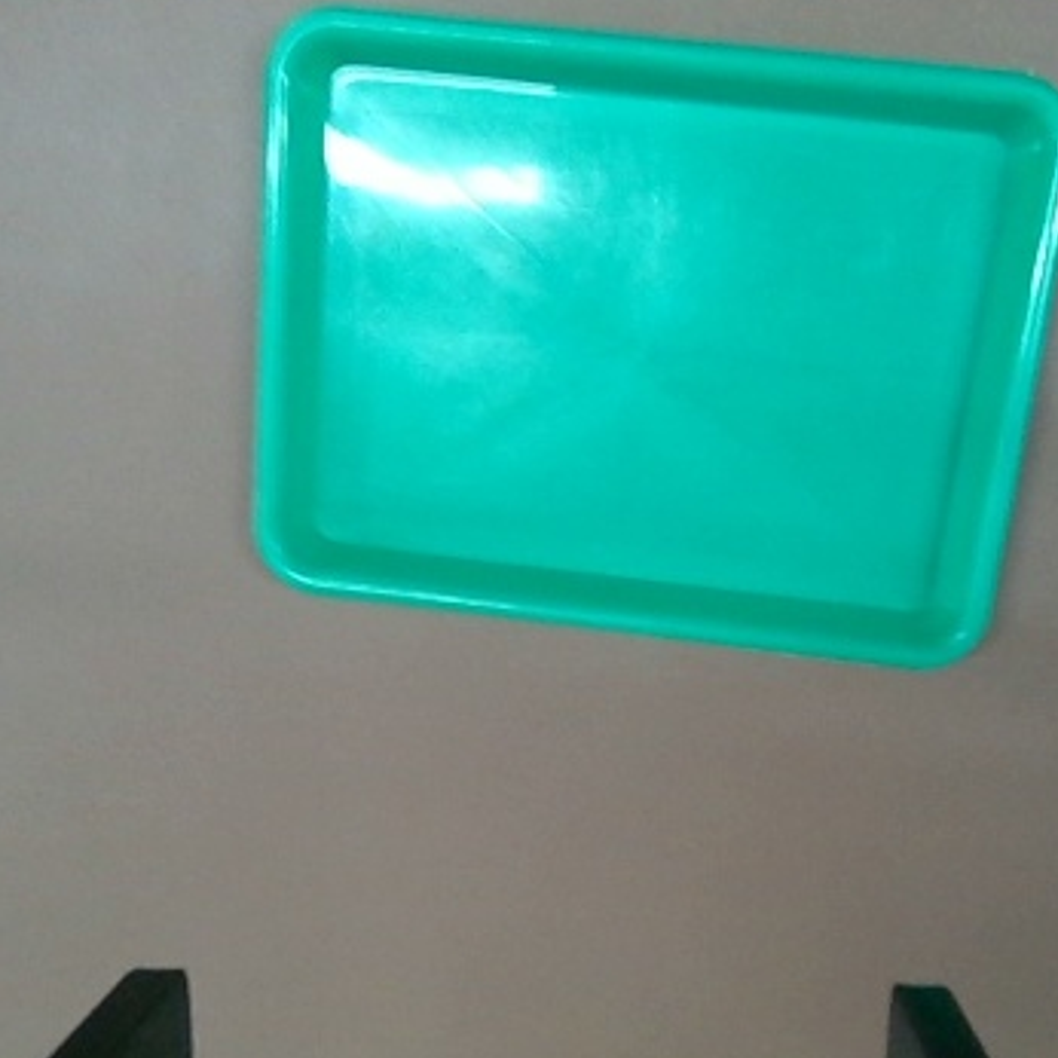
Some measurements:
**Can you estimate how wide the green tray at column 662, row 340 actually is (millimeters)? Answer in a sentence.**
The green tray at column 662, row 340 has a width of 340 mm.

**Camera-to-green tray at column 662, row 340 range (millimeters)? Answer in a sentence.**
The camera is separated from the green tray at column 662, row 340 by 533 mm.

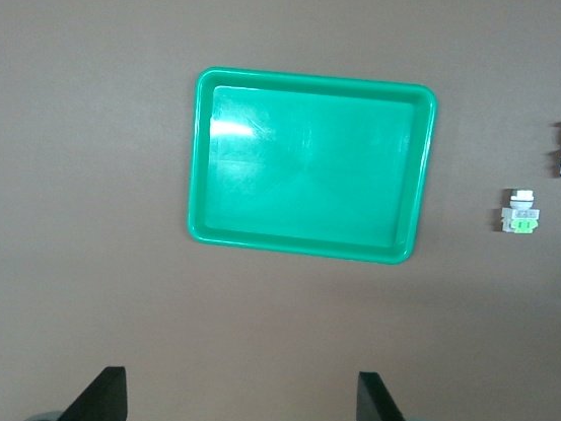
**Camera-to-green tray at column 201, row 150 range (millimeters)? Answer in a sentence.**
The camera is separated from the green tray at column 201, row 150 by 584 mm.

